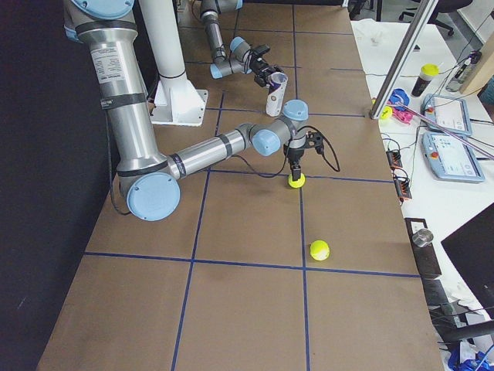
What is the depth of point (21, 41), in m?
0.75
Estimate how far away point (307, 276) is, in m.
0.99
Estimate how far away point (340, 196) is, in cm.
118.1
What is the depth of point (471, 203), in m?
1.28
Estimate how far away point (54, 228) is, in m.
1.00
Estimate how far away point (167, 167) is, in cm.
66.5
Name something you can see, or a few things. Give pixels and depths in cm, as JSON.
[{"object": "long grabber stick", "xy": [455, 135], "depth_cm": 147.3}, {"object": "dark bottle yellow lid", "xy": [428, 71], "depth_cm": 156.2}, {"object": "small metal cup", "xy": [421, 237], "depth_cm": 108.3}, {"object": "aluminium frame post", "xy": [424, 13], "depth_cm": 101.6}, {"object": "black monitor", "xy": [469, 249], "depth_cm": 89.4}]
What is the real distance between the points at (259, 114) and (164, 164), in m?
0.90
